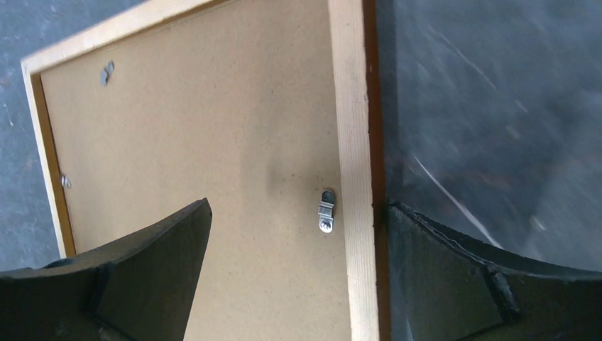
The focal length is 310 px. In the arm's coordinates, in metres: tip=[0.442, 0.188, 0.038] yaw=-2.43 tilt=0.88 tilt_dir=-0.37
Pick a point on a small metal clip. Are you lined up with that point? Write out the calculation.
Small metal clip: pixel (326, 202)
Spot straight below the gripper: (315, 197)
Error right in the image ≈ 0.008 m
Error up in the image ≈ -0.002 m
Image right, in the arm's axes = (cos(yaw), sin(yaw)) = (cos(-2.43), sin(-2.43)) = (-0.757, -0.653)
Image up, in the arm's axes = (-sin(yaw), cos(yaw)) = (0.653, -0.757)
Move = error right × image right + error up × image up = 0.008 × (-0.757, -0.653) + (-0.002) × (0.653, -0.757) = (-0.007, -0.004) m
Target = tip + move = (0.442, 0.188) + (-0.007, -0.004) = (0.435, 0.184) m
Distance to move = √((-0.007)² + (-0.004)²) = 0.008 m
Lined up (within 0.02 m)? 0.008 < 0.02, so yes
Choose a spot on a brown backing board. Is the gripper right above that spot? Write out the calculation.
Brown backing board: pixel (153, 15)
Spot straight below the gripper: (315, 197)
Error right in the image ≈ -0.120 m
Error up in the image ≈ 0.113 m
Image right, in the arm's axes = (cos(yaw), sin(yaw)) = (cos(-2.43), sin(-2.43)) = (-0.757, -0.653)
Image up, in the arm's axes = (-sin(yaw), cos(yaw)) = (0.653, -0.757)
Move = error right × image right + error up × image up = -0.120 × (-0.757, -0.653) + 0.113 × (0.653, -0.757) = (0.165, -0.007) m
Target = tip + move = (0.442, 0.188) + (0.165, -0.007) = (0.607, 0.181) m
Distance to move = √(0.165² + (-0.007)²) = 0.165 m
Lined up (within 0.02 m)? 0.165 ≥ 0.02, so no
